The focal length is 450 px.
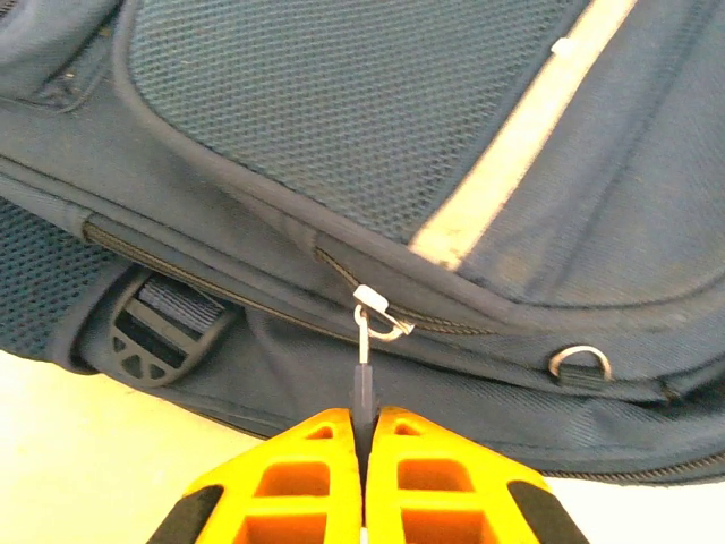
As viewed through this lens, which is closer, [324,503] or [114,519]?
[324,503]

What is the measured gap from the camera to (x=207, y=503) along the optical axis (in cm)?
6.0

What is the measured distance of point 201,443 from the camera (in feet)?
0.523

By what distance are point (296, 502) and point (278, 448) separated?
0.016 m

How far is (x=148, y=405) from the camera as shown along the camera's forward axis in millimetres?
164

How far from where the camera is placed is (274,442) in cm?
7.7

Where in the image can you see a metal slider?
[377, 308]

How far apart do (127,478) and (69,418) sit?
33 mm

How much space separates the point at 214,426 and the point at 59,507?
2.46 inches

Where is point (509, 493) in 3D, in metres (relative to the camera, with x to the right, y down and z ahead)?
(0.021, 0.030, 0.061)

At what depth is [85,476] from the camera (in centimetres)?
16.0

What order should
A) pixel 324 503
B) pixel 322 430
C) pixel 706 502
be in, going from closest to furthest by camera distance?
pixel 324 503, pixel 322 430, pixel 706 502

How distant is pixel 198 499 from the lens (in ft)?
0.200

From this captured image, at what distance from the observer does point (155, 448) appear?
0.161 metres

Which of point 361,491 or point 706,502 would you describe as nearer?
point 361,491

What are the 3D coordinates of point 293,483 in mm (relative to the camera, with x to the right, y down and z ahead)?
(-11, 35, 74)

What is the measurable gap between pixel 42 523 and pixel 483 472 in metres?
0.171

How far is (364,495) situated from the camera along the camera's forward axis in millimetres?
64
